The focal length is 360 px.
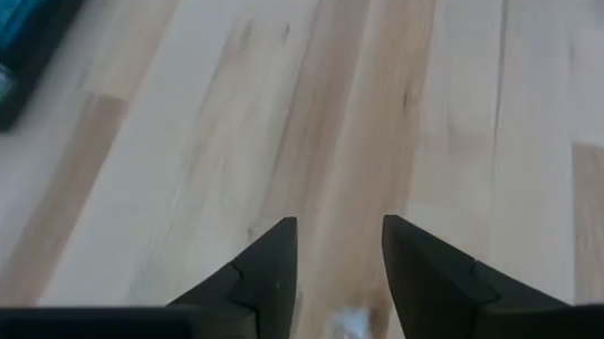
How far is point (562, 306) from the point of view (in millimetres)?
55

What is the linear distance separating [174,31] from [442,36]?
179mm

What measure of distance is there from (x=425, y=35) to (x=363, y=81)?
2.19 inches

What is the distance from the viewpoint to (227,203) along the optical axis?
20.2 cm

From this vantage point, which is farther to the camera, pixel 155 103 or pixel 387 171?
pixel 155 103

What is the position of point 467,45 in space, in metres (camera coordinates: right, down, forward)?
(0.107, -0.081, 0.229)

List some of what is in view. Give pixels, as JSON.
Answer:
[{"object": "small clear scrap", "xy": [350, 327]}]

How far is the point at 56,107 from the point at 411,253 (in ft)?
0.79

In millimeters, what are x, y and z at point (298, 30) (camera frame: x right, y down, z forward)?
(-2, -93, 240)

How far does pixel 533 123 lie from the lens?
0.21 meters

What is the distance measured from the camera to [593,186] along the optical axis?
193 mm

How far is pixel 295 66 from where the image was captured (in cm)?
23.0

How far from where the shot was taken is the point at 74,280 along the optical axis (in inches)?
7.56

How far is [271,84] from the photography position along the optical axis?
8.91 inches

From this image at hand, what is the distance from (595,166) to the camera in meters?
0.20

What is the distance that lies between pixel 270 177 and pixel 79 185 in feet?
0.36

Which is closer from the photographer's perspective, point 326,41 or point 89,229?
point 89,229

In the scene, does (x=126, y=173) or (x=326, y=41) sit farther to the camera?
(x=326, y=41)
